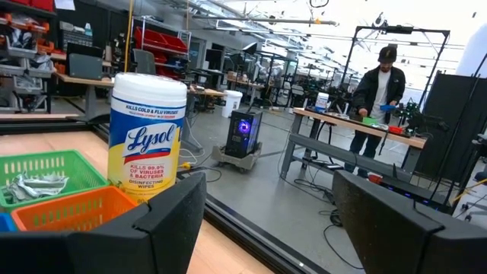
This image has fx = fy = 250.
- the green bin seen at (31, 183) depth along approach from the fingertips: 21.7 centimetres
- gripper lateral delta to the green bin seen at (31, 183): left: 32.6 centimetres
